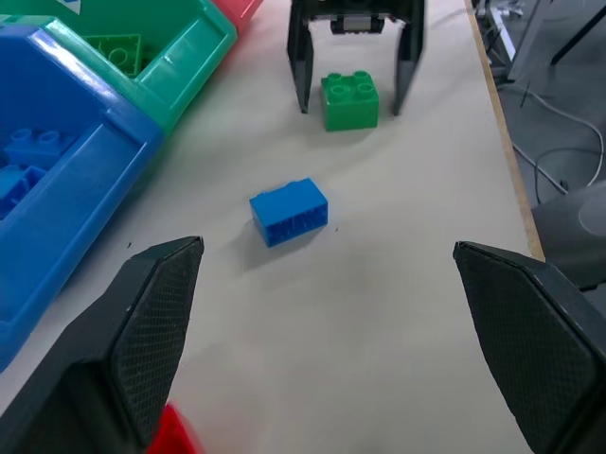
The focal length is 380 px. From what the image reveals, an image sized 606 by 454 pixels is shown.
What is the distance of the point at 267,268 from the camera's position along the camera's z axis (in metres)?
0.17

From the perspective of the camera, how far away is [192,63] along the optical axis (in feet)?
0.74

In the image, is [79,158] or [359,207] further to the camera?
[359,207]

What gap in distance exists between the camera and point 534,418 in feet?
0.23

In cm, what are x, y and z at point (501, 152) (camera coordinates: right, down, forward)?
(11.4, -4.4, 21.3)

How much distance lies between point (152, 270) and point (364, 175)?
0.15 metres

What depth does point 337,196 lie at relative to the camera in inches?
7.79

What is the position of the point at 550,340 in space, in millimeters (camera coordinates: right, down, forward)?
(44, 20, 65)

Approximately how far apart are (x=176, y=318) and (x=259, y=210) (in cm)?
9.6

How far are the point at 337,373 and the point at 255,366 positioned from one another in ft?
0.10

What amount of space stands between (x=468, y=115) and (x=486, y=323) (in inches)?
7.38

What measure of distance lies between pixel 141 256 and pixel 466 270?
0.08 metres

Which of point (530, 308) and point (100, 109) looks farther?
point (100, 109)

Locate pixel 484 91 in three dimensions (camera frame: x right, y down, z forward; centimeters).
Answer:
(12.4, -9.4, 25.3)

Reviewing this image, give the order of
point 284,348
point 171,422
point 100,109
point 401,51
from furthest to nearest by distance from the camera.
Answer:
point 401,51 > point 100,109 > point 284,348 > point 171,422

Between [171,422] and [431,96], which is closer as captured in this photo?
[171,422]

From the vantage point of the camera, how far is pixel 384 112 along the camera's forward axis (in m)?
0.24

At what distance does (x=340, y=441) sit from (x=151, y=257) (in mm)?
87

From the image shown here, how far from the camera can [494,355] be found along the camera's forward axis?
0.08m

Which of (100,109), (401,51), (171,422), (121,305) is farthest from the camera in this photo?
(401,51)

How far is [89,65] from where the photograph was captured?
17.3cm

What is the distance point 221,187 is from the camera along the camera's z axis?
0.681 ft

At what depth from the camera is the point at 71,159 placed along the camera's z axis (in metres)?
0.15
